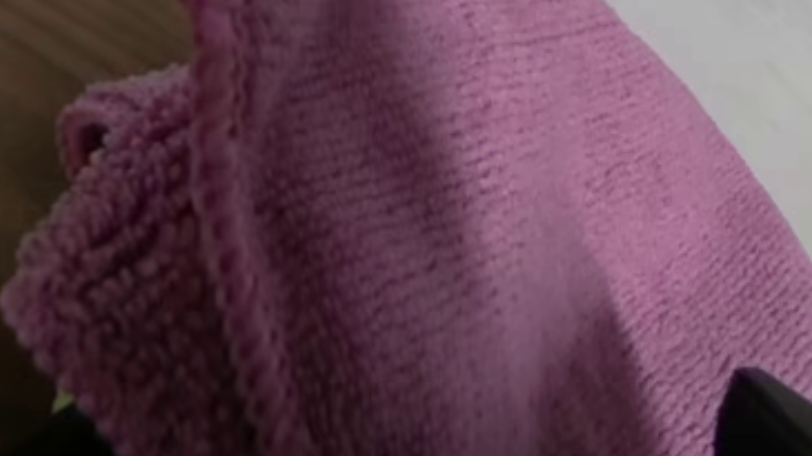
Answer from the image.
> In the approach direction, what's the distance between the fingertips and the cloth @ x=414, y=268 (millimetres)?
10 millimetres
